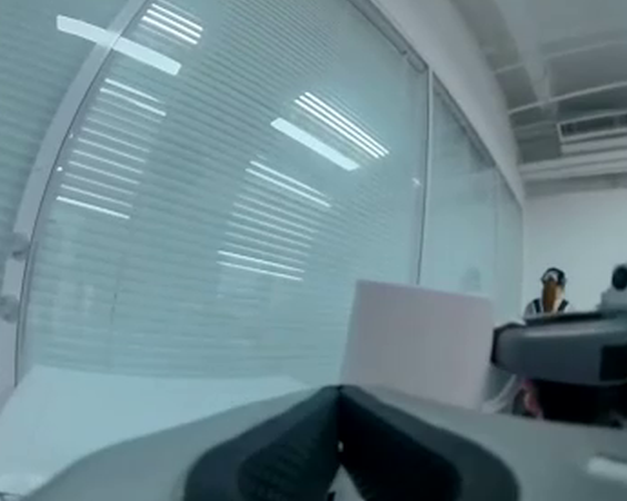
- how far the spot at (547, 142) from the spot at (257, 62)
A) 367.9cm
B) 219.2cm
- A
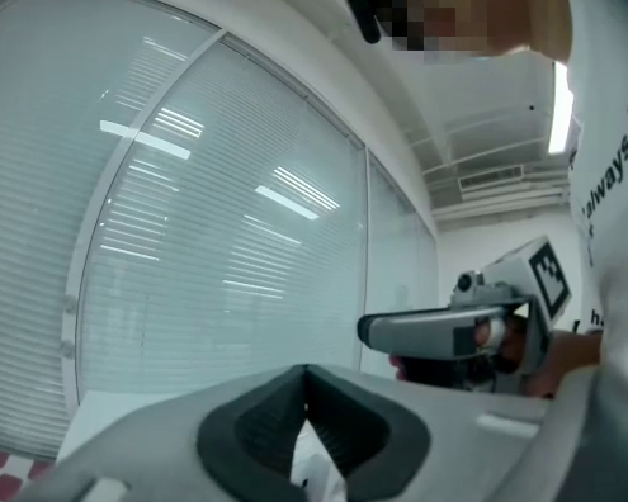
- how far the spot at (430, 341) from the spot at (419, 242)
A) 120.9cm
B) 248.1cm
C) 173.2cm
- B
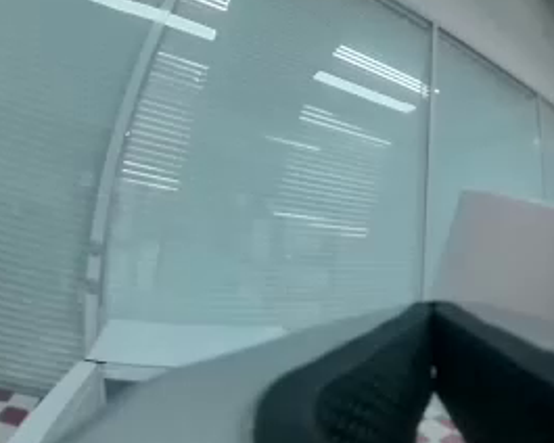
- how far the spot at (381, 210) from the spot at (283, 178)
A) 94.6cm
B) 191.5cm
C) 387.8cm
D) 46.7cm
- D
